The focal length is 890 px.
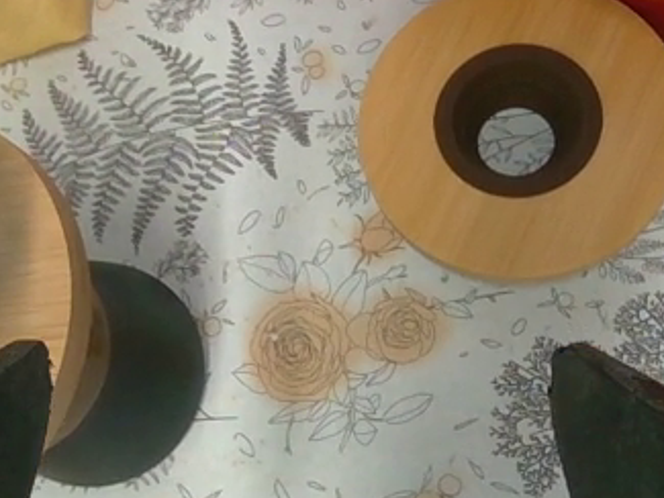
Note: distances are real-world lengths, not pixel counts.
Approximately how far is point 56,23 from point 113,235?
99 millimetres

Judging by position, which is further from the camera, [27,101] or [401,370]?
[27,101]

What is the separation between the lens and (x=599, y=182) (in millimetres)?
319

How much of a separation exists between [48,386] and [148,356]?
17.1 centimetres

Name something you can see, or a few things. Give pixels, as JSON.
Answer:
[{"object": "wooden ring", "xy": [519, 125]}]

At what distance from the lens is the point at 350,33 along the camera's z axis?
1.247 ft

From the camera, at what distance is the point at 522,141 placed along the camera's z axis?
0.355m

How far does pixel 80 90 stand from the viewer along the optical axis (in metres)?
0.399

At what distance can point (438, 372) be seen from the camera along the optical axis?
34.0 centimetres

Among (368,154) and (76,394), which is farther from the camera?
(368,154)

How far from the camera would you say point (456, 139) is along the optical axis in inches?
13.13

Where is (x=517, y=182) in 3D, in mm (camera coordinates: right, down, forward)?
(68, -24, 327)

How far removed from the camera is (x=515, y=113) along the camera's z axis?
35.8 centimetres

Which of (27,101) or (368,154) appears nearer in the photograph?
(368,154)

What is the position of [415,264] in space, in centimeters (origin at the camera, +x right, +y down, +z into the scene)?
(3.3, 0.6, 35.1)

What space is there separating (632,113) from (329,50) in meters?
0.129

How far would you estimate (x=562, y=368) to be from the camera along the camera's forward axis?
5.75 inches

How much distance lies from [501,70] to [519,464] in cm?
14.8
